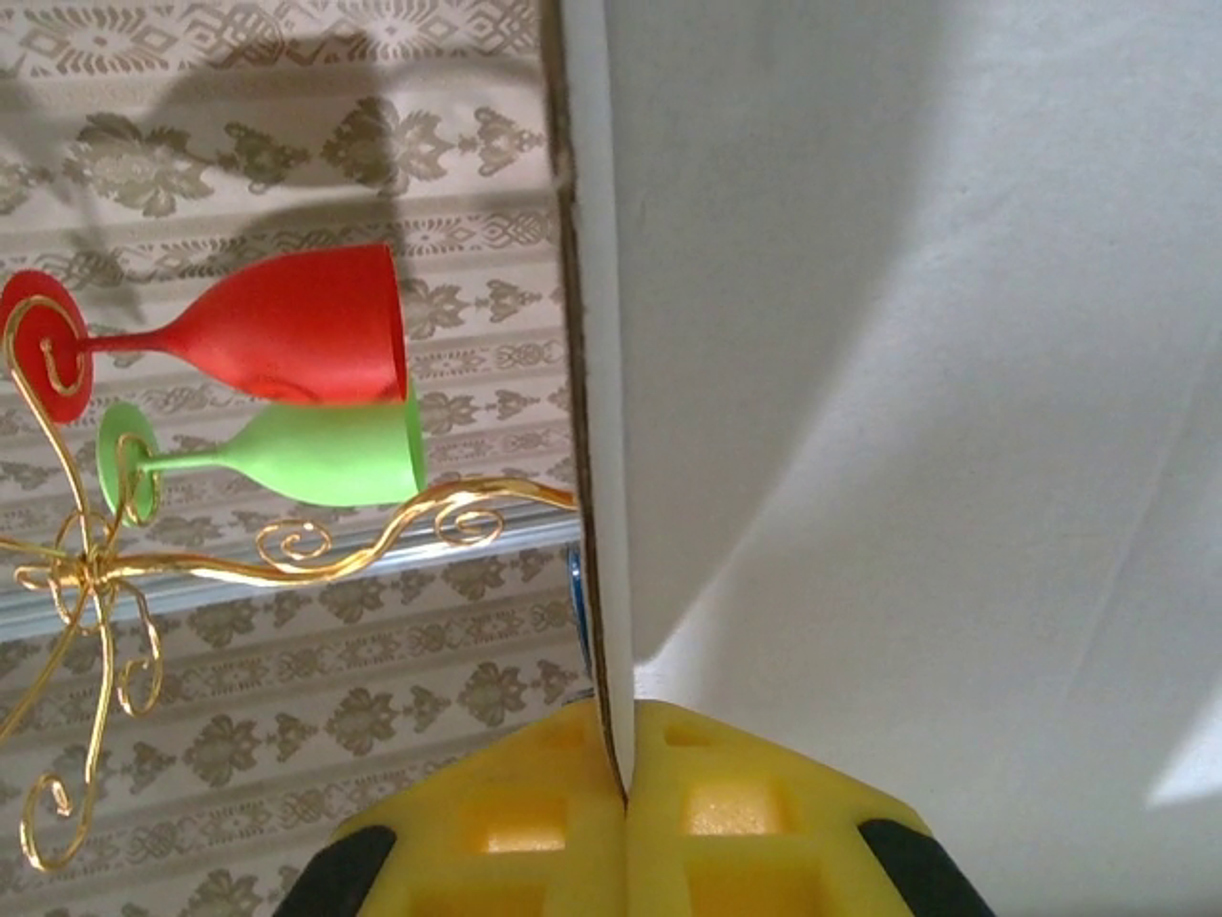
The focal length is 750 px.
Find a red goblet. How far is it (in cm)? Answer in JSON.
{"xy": [302, 329], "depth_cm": 35.6}
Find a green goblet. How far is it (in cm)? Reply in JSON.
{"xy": [325, 457], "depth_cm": 42.2}
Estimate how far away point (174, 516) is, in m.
0.717
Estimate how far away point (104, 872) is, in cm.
67.9
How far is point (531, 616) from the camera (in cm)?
83.5
